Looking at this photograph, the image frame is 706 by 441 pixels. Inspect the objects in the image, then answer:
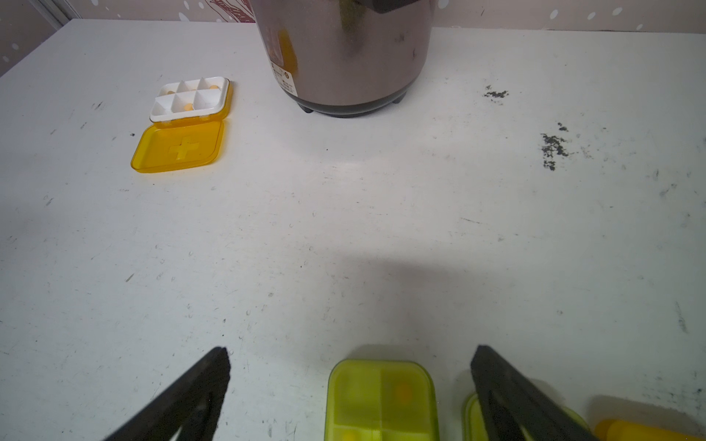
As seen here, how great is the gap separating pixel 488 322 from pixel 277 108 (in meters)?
0.32

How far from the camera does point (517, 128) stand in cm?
27.7

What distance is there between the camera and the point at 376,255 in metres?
0.22

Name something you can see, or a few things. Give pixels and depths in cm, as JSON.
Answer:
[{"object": "closed lime pillbox", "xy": [380, 397], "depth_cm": 16.1}]

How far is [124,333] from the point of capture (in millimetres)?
207

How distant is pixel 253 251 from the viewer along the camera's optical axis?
0.23m

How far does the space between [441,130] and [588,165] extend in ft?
0.48

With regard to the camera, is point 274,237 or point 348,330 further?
point 274,237

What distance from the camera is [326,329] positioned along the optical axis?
7.78 inches

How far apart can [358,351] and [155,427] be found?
0.482 ft

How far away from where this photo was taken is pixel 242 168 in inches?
11.03

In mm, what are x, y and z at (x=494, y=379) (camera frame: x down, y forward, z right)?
(50, 82, 48)

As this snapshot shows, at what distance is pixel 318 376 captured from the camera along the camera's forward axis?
183 mm

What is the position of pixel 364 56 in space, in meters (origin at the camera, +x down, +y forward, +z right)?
(-0.135, 0.222, 0.012)

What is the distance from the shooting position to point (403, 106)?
306mm

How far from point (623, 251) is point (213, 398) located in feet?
1.00

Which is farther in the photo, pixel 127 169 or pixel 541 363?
pixel 127 169

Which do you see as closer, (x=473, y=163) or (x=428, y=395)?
(x=428, y=395)
